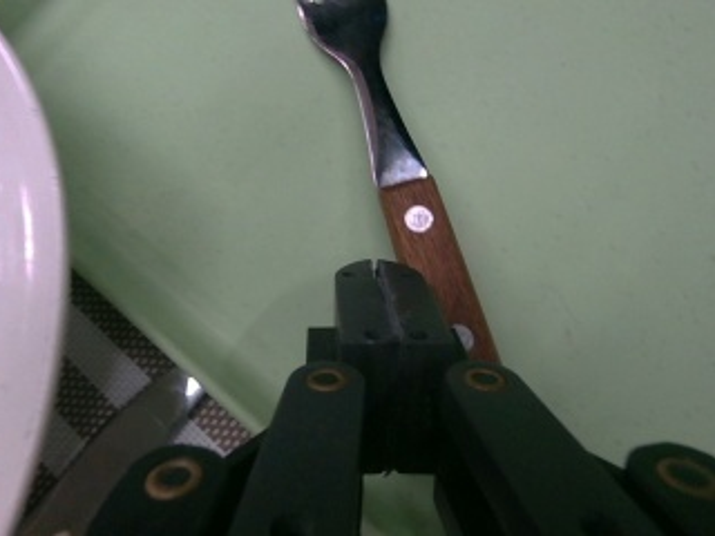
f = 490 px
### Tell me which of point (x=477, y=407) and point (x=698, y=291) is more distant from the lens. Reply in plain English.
Seen from the camera, of point (x=477, y=407) and point (x=698, y=291) the further one is point (x=698, y=291).

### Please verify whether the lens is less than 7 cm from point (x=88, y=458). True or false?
False

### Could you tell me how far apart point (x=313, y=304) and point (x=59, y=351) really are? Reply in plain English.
The distance of point (x=313, y=304) from point (x=59, y=351) is about 6.0 cm.

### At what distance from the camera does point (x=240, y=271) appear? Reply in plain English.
The camera is separated from point (x=240, y=271) by 13.2 cm.

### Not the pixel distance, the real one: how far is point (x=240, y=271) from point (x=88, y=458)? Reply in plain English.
Straight-line distance, point (x=240, y=271) to point (x=88, y=458): 6.2 cm.

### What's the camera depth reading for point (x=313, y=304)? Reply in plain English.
From the lens, point (x=313, y=304) is about 12.9 cm away.

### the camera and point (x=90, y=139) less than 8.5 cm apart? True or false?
False

